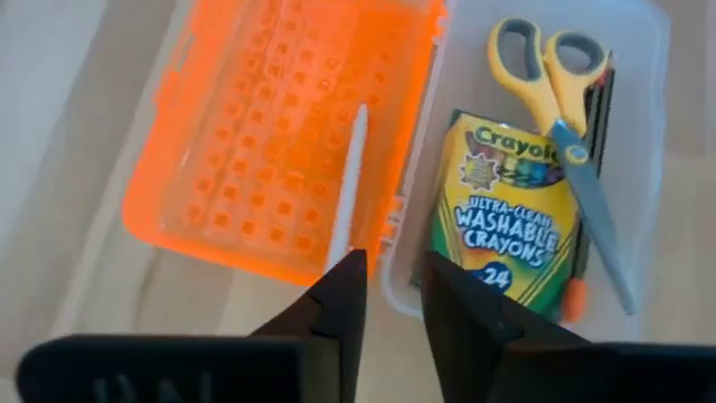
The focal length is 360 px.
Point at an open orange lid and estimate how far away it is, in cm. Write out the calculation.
Pixel: (214, 147)
Edges: (161, 86), (408, 153)
Size in pixels = sqrt((408 - 161)^2 + (153 - 86)^2) = 256 px
Real size ≈ 14.6 cm
Depth = focal length * real size / size in pixels = 360 * 14.6 / 256 = 20.5 cm
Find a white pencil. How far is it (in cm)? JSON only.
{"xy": [348, 185], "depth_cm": 22.5}
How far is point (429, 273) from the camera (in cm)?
9.0
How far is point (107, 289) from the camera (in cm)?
21.4
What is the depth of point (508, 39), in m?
0.239
